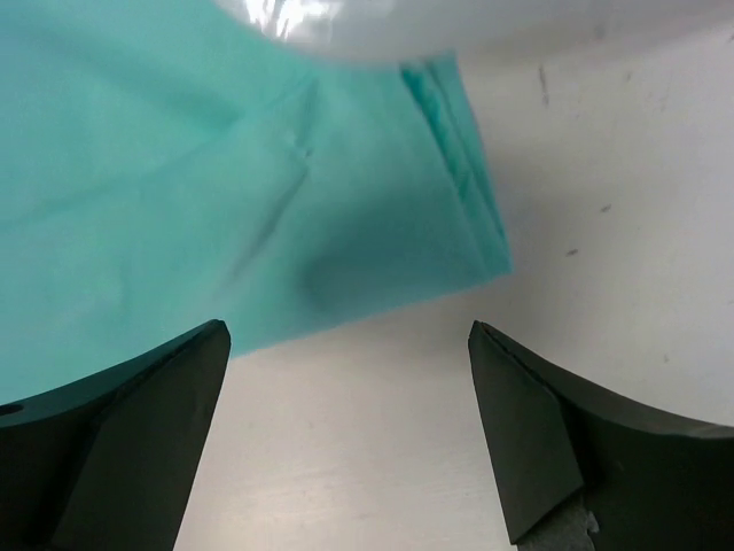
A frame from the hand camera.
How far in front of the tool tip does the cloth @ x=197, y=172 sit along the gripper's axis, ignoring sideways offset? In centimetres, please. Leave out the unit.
8

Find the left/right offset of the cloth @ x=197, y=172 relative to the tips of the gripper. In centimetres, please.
7 to the left

